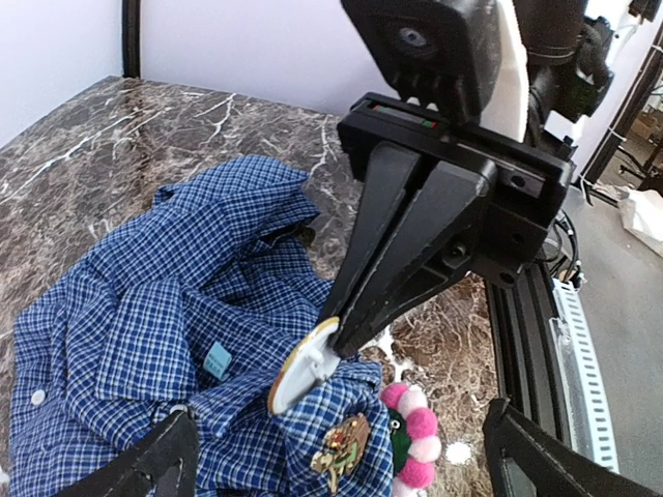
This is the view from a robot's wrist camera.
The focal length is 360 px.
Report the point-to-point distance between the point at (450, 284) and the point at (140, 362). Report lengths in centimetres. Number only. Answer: 16.6
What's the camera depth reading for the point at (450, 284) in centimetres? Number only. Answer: 15.8
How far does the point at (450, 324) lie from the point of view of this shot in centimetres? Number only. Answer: 32.6
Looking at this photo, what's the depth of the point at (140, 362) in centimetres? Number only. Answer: 16.9
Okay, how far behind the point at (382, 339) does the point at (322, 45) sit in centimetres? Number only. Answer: 25.7
